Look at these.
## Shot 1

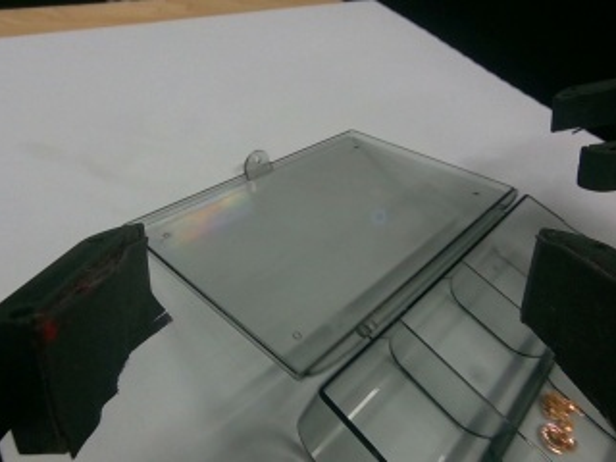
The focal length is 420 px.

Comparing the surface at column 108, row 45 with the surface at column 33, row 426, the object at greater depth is the surface at column 108, row 45.
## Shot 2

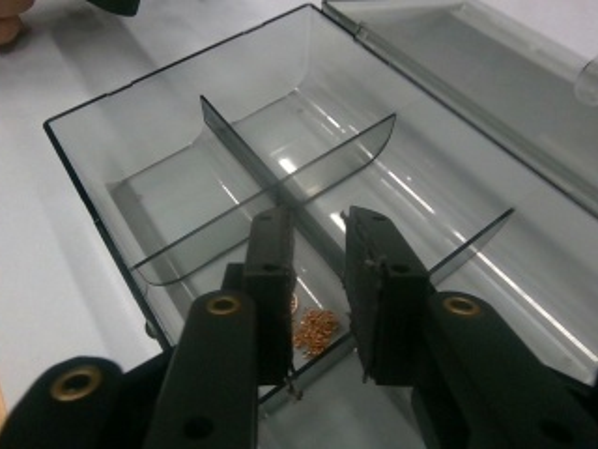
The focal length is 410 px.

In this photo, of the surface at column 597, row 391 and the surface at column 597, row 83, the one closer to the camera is the surface at column 597, row 391.
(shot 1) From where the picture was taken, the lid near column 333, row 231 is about ten inches away.
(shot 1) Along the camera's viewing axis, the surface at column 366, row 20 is nineteen inches out.
